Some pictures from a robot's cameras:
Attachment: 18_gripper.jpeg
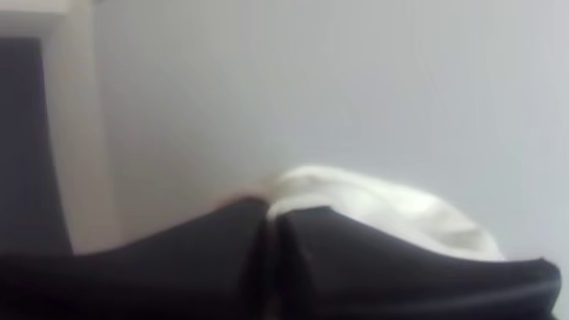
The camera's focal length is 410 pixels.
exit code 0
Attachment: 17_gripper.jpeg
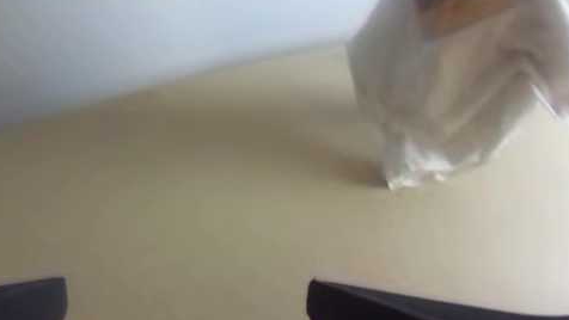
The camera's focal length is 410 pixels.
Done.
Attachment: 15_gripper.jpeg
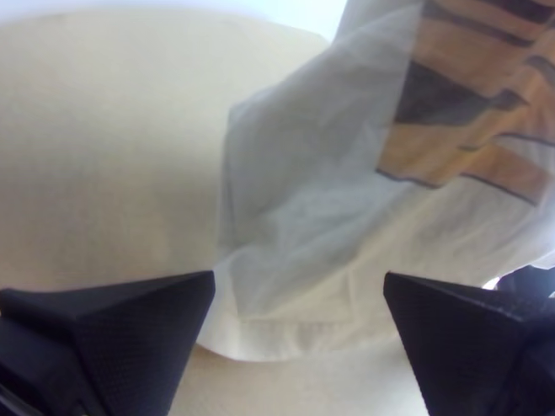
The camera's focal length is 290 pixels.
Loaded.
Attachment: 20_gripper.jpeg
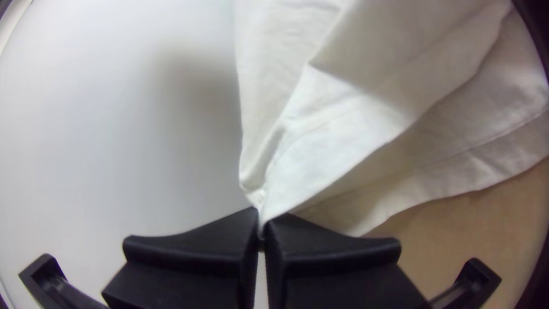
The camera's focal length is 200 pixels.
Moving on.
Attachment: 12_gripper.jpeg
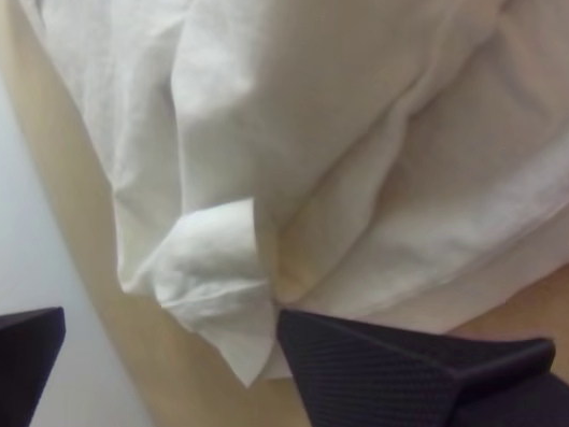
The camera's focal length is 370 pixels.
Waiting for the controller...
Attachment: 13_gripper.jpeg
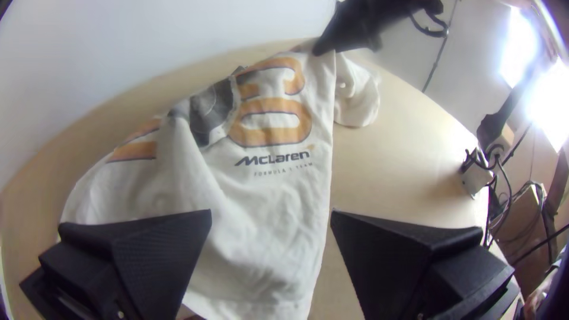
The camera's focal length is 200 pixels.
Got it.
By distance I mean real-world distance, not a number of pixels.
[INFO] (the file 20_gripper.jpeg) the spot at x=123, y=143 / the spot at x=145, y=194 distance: 8.7 centimetres
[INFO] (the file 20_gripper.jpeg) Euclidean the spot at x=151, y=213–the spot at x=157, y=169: 7.7 centimetres
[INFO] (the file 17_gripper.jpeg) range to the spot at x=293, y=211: 36.5 centimetres
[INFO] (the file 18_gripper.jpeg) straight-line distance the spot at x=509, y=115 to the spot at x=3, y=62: 187.2 centimetres
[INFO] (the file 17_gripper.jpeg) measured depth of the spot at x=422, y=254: 33.4 centimetres
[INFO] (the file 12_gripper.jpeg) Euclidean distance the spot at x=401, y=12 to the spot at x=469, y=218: 7.6 centimetres
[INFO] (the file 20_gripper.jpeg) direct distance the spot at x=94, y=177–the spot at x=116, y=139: 9.5 centimetres
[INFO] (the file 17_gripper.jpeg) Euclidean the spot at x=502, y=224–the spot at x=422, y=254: 11.7 centimetres
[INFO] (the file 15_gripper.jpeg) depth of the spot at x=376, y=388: 23.3 centimetres
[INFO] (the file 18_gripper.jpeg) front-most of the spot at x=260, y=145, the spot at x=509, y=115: the spot at x=509, y=115
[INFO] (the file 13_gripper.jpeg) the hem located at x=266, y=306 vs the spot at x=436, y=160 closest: the hem located at x=266, y=306
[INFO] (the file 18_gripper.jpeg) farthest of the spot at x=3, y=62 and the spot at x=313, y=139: the spot at x=3, y=62
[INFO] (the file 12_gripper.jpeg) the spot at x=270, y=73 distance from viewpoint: 11.0 centimetres
